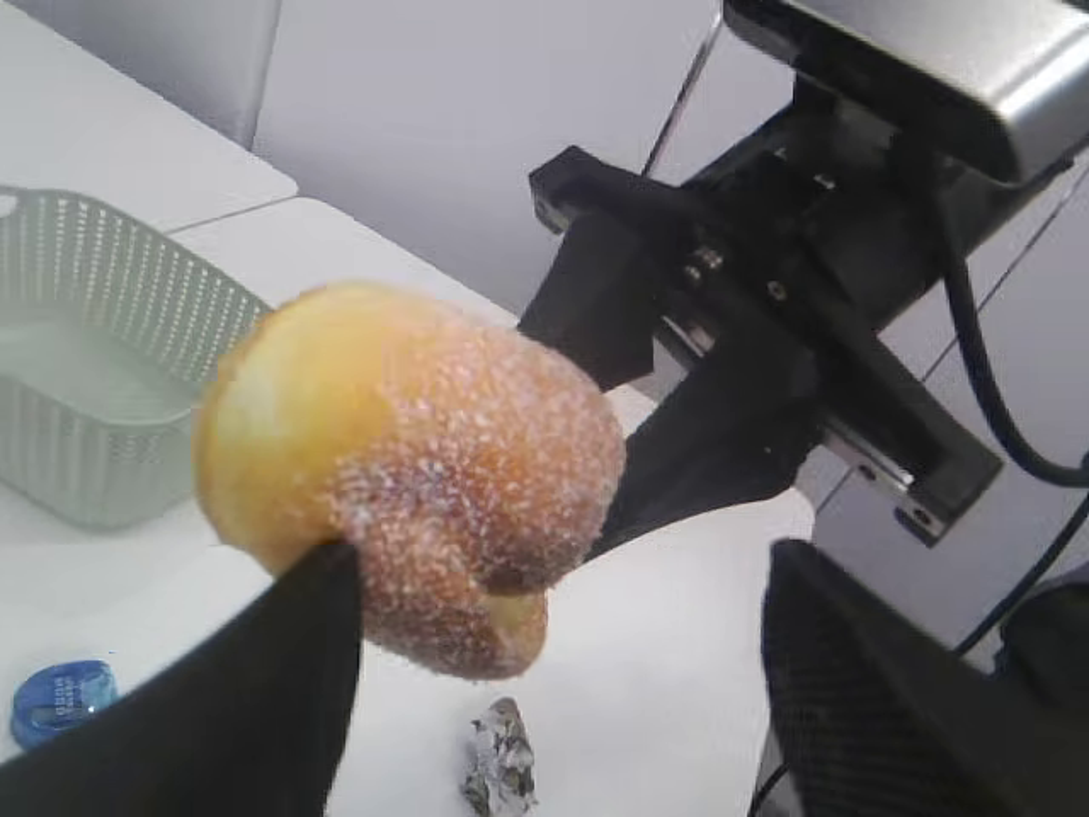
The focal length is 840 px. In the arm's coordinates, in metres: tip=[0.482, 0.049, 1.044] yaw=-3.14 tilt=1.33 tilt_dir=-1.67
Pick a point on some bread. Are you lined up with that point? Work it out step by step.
Bread: pixel (409, 460)
Spot straight below the gripper: (510, 680)
Error right in the picture ≈ -0.027 m
Error up in the picture ≈ 0.011 m
Picture right, in the arm's axes = (cos(yaw), sin(yaw)) = (cos(-3.14), sin(-3.14)) = (-1.000, -0.002)
Picture up, in the arm's axes = (-sin(yaw), cos(yaw)) = (0.002, -1.000)
Move = error right · picture right + error up · picture up = -0.027 · (-1.000, -0.002) + 0.011 · (0.002, -1.000) = (0.027, -0.011) m
Target = tip + move = (0.482, 0.049) + (0.027, -0.011) = (0.509, 0.038) m
Length of the move = √(0.027² + (-0.011)²) = 0.029 m
Lined up (within 0.02 m)? 0.029 ≥ 0.02, so no
